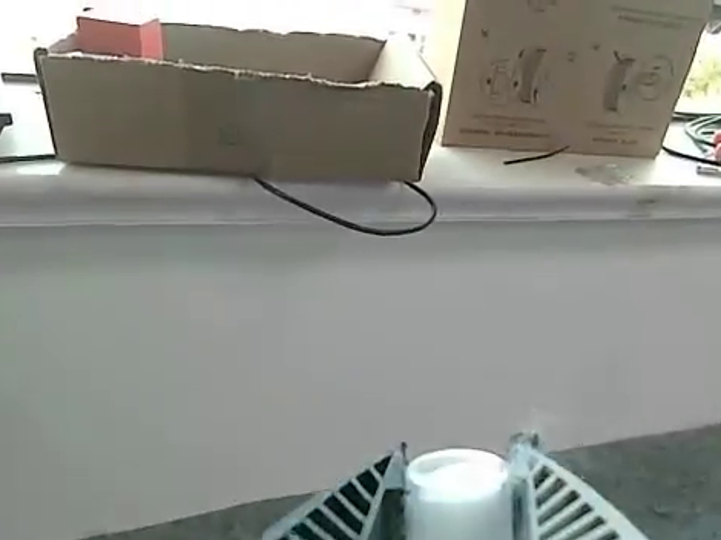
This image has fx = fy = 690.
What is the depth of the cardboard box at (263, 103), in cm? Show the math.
Actual span ≈ 18.3 cm
Edges: (44, 89), (437, 115)
Span in the image = √((437 − 44)² + (115 − 89)²) = 394 px
Distance from the camera = focal length × actual span ÷ span in the image = 690 × 18.3 ÷ 394 = 32.0 cm
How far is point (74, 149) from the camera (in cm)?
33.6
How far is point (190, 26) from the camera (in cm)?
41.0
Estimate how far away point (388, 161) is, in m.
0.373
